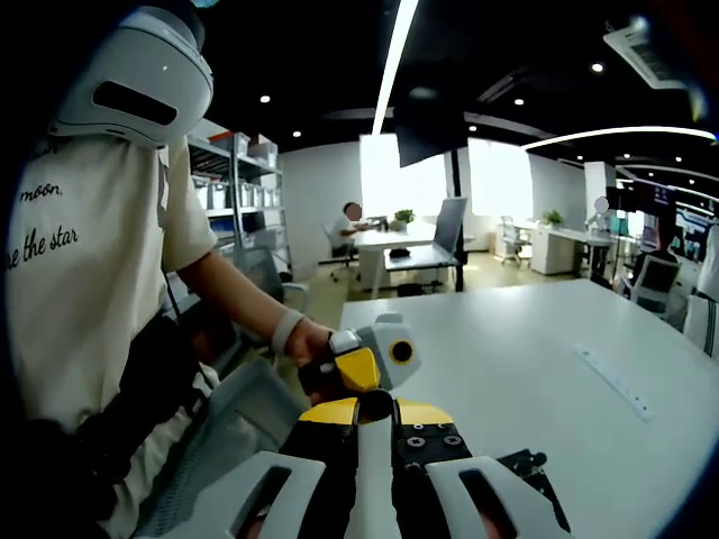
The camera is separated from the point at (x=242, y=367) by 27.3 cm.
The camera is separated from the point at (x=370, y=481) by 23.8 cm.
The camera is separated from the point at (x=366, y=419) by 11.2 cm.
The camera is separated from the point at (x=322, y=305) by 285.6 cm.
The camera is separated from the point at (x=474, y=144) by 398.2 cm.
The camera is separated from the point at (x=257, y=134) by 250.7 cm.
